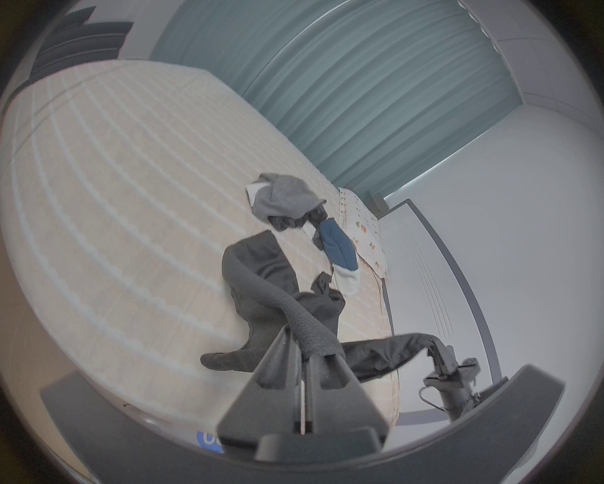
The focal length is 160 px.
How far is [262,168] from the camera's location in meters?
0.611

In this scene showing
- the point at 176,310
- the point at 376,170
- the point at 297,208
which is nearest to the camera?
the point at 176,310

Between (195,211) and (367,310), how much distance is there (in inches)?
28.64

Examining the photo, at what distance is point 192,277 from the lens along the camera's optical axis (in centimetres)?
25.5

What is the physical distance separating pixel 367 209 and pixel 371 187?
0.483m

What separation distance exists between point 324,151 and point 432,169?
3.569 feet

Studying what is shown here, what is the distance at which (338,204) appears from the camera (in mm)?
1092

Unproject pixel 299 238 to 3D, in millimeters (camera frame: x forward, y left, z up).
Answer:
(561, 6, 11)

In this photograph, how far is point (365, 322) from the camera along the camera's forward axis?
59.6 cm

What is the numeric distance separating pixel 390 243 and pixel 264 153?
1.006m

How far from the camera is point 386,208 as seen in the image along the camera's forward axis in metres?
1.412

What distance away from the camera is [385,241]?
3.765ft

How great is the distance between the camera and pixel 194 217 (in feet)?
1.020

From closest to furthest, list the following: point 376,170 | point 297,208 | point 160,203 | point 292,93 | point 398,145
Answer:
point 160,203, point 297,208, point 292,93, point 398,145, point 376,170

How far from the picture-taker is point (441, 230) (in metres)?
0.844

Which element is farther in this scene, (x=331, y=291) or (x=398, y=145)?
(x=398, y=145)

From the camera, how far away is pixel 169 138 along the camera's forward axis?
0.333 m

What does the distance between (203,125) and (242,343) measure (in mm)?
702

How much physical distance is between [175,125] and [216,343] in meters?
0.612

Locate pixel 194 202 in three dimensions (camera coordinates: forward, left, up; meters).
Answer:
(0.325, 0.243, 0.089)

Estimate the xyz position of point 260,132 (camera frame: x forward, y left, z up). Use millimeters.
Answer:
(800, 230, 611)

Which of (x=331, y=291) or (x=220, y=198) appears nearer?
(x=220, y=198)

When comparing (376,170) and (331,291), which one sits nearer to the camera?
(331,291)
